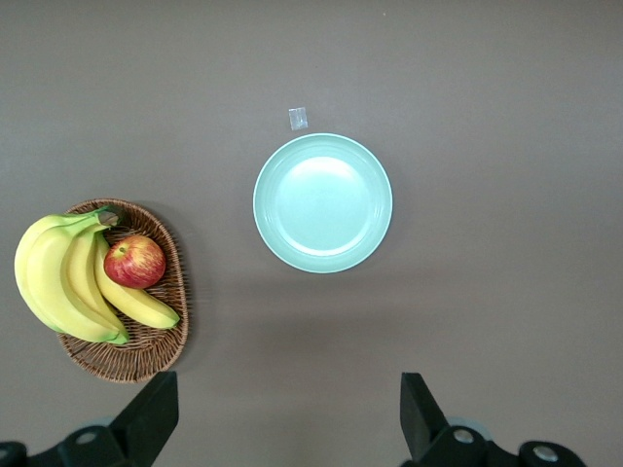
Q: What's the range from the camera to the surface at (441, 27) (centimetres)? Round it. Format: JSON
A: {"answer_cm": 52}
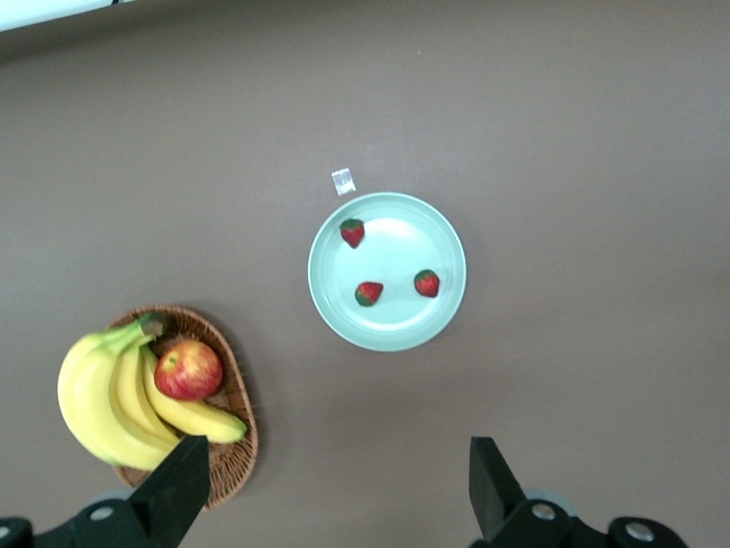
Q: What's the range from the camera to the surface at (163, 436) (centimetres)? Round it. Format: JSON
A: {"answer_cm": 54}
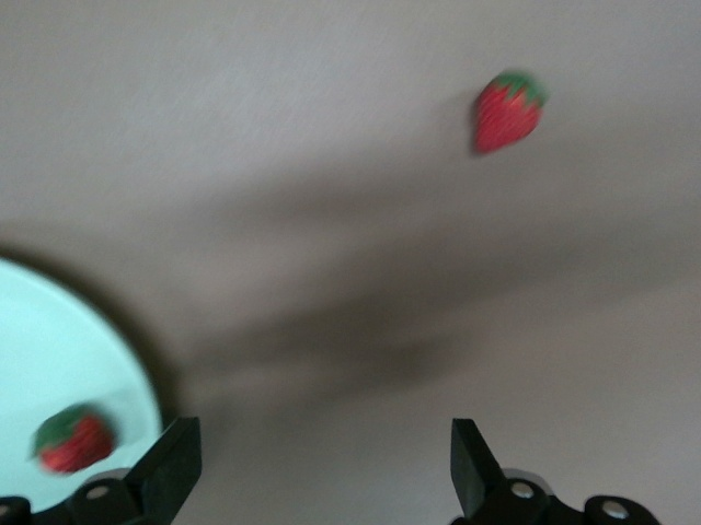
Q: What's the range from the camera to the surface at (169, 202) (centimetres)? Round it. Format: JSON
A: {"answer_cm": 22}
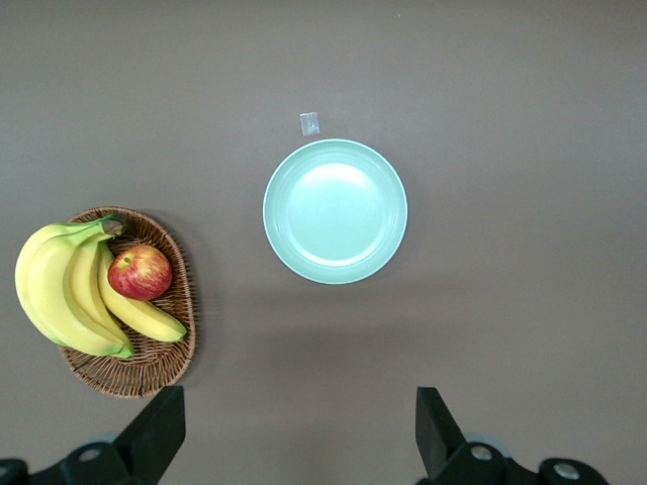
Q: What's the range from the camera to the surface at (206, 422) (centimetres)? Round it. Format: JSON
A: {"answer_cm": 60}
